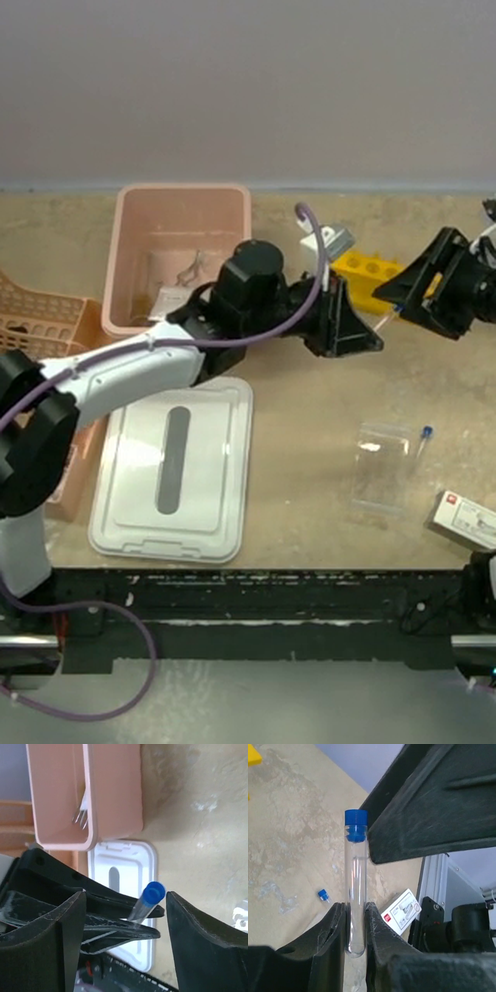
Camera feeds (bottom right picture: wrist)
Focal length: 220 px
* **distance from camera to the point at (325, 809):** 0.44 m
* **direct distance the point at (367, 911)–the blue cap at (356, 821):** 0.05 m
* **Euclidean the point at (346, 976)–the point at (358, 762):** 0.45 m
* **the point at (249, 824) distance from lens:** 0.33 m
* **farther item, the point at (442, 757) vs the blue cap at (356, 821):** The blue cap at (356, 821)
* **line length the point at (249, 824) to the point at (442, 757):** 0.33 m
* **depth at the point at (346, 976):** 0.34 m
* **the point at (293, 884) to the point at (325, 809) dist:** 0.18 m
